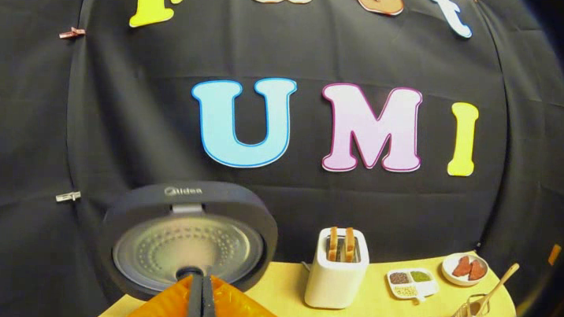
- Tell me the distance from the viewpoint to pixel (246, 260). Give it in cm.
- Pixel (246, 260) appears at a camera distance of 32.7 centimetres.
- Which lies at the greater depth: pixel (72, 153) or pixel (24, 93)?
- Of pixel (72, 153) and pixel (24, 93), the one with the larger depth is pixel (72, 153).
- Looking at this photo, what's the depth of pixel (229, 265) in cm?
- Relative to the camera, pixel (229, 265) sits at a depth of 32.4 centimetres.
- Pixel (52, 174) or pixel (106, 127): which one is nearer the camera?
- Looking at pixel (52, 174) and pixel (106, 127), what sits nearer the lens is pixel (52, 174).
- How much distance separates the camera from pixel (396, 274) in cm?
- Along the camera's viewing axis, pixel (396, 274) is 63.4 centimetres out.
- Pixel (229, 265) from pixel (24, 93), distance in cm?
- The distance of pixel (229, 265) from pixel (24, 93) is about 86.2 centimetres.
